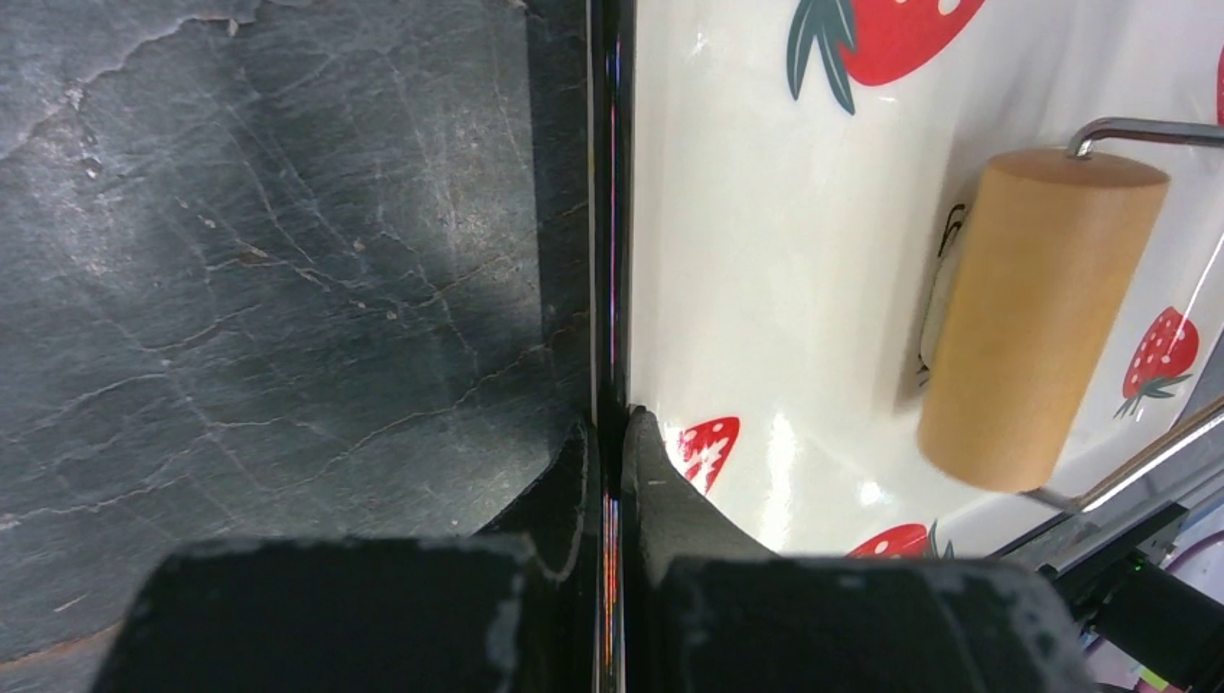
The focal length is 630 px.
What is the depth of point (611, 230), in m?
0.131
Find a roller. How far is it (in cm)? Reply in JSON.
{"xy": [1042, 260], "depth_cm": 16.0}
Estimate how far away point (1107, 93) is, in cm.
20.2
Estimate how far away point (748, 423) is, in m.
0.180
